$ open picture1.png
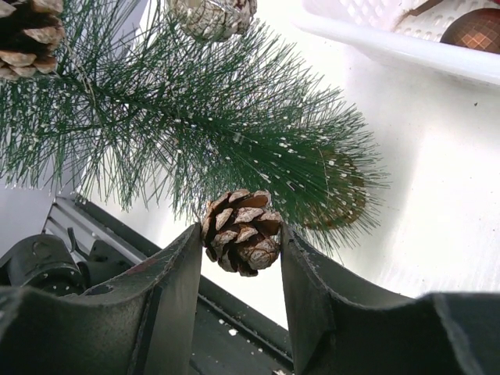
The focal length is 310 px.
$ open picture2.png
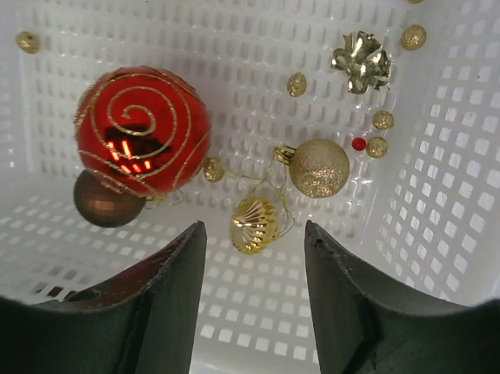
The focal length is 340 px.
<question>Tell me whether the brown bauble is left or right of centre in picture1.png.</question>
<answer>Right</answer>
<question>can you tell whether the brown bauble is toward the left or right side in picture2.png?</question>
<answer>Left</answer>
